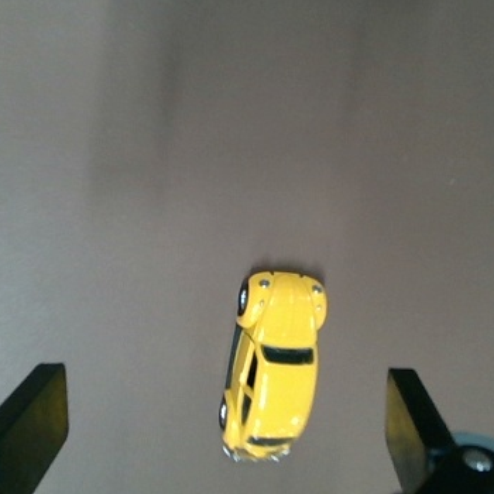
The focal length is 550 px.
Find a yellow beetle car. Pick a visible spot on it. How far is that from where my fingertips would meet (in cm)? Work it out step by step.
Where the fingertips would meet: at (231, 379), depth ≈ 16.4 cm
Yellow beetle car: at (271, 371), depth ≈ 28.7 cm
Ahead = object depth - fingertip depth = 28.7 - 16.4 = 12.3 cm
Right of the fingertips ≈ 1.3 cm
Down from the fingertips ≈ 4.1 cm
Straight-line distance = sqrt(ahead^2 + right^2 + down^2) = sqrt(12.3^2 + 1.3^2 + 4.1^2) = 13.0 cm
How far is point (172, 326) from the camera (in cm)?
30.1
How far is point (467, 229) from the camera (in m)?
0.34
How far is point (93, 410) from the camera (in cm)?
29.4
